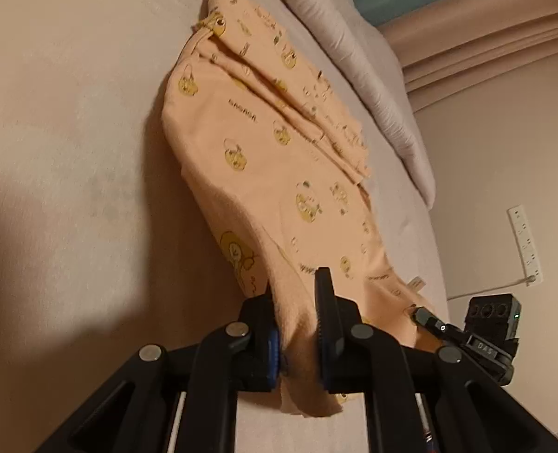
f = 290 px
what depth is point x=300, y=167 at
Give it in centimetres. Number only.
27.9
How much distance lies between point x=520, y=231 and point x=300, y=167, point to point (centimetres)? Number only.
137.4
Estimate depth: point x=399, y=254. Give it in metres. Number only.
0.509
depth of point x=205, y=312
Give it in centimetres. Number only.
15.3
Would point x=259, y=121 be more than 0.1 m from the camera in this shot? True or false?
true
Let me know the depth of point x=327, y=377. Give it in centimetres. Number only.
6.8
